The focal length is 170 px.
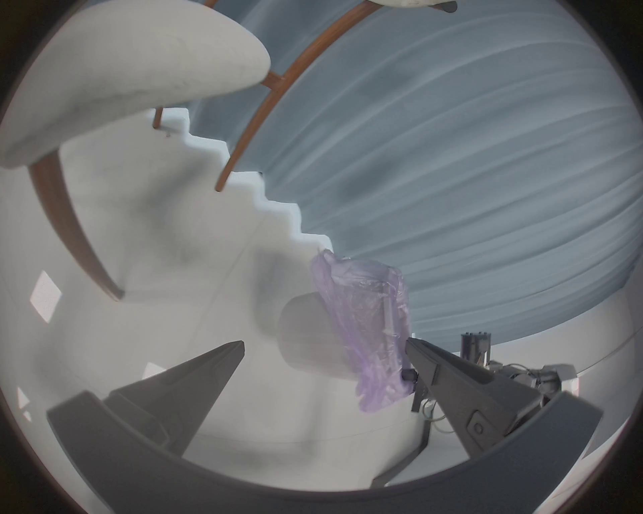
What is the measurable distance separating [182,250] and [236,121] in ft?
1.440

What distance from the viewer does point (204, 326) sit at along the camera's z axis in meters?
0.374

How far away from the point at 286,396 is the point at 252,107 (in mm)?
927

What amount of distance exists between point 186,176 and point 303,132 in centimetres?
39.3

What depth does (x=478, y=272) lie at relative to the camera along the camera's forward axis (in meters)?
0.637

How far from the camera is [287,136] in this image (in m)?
0.476

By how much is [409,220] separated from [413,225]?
0.99 inches

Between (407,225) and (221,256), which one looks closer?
(221,256)

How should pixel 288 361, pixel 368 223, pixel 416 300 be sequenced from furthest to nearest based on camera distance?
pixel 416 300
pixel 368 223
pixel 288 361

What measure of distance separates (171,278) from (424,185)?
0.808m

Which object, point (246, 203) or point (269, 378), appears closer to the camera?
point (269, 378)

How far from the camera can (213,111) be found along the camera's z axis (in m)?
0.377

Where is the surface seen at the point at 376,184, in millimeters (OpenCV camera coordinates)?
(169, -222, 488)

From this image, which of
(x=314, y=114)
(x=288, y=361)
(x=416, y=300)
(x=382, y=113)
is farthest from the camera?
(x=416, y=300)

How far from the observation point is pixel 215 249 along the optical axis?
457 millimetres

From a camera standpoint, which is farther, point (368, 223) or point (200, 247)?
point (368, 223)

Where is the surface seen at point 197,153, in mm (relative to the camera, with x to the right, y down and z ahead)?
(-428, -363, 467)

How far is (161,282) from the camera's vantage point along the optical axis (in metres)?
0.324

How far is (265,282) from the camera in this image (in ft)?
1.807

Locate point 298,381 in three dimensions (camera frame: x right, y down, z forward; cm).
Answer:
(-7.8, 42.8, 51.8)

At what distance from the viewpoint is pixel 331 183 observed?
60.4 centimetres

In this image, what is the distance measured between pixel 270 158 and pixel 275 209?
0.657ft

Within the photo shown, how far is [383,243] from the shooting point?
66.3 cm
